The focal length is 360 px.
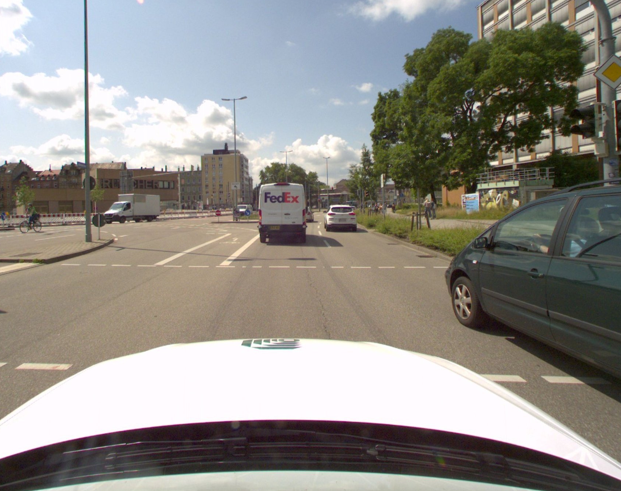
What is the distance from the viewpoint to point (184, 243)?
586 inches

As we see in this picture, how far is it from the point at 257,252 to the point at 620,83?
375 inches

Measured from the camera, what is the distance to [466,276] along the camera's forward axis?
16.4 ft

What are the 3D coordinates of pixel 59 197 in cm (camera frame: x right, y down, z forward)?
(-3450, -635, 4441)

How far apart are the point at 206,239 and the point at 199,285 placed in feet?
33.6

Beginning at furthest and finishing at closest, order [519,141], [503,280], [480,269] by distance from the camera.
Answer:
[519,141] → [480,269] → [503,280]

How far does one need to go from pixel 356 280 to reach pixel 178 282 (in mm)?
3762

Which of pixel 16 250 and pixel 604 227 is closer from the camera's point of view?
pixel 604 227

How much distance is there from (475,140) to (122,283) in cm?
3572

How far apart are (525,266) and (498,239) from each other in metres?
0.42

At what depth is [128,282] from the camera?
711cm

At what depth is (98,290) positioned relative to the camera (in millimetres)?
6356

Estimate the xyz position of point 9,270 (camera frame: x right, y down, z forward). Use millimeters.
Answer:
(-7271, 620, 7840)

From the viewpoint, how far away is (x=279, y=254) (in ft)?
38.7

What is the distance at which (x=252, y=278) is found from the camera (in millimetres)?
7659

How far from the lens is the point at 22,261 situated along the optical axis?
890 cm

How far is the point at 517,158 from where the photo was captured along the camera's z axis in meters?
63.0

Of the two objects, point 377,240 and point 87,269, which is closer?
point 87,269

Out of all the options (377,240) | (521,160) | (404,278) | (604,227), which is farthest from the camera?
(521,160)

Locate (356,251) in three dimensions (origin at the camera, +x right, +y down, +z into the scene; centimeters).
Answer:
(149, 16, 1265)

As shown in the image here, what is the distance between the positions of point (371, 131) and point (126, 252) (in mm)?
42004

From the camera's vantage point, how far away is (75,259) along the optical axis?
9925mm
